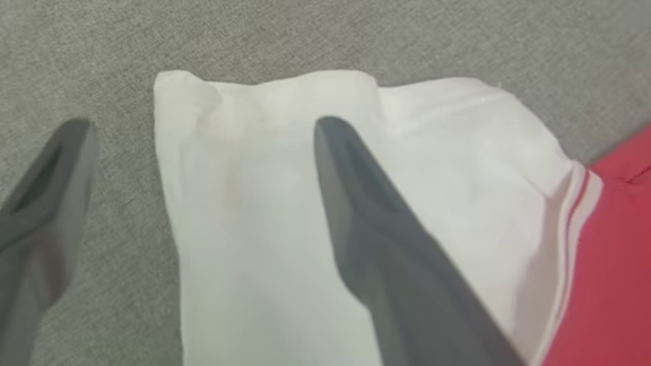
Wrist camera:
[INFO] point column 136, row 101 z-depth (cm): 19
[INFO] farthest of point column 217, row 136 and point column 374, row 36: point column 374, row 36
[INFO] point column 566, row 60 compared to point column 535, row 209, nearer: point column 535, row 209
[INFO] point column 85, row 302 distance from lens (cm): 17
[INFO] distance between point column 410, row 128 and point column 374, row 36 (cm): 4
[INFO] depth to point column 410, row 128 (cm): 19
